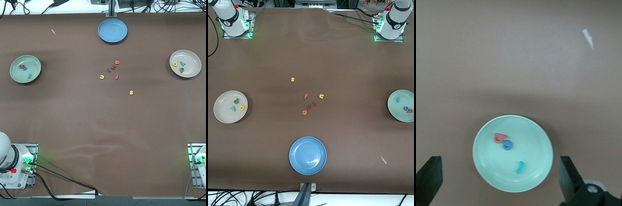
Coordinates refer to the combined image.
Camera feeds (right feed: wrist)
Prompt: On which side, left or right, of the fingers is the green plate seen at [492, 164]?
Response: The green plate seen at [492, 164]? left.

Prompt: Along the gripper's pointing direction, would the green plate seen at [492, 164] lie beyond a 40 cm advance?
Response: no

